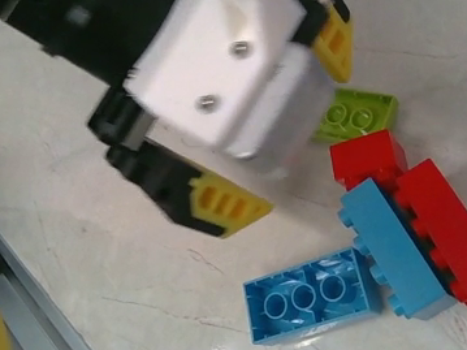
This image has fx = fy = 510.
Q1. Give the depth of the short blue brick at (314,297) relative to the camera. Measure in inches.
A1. 9.8 inches

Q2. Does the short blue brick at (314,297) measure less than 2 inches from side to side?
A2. yes

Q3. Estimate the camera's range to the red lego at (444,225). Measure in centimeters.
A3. 22.2 centimeters

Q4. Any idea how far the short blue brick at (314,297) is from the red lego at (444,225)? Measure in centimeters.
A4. 7.1 centimeters

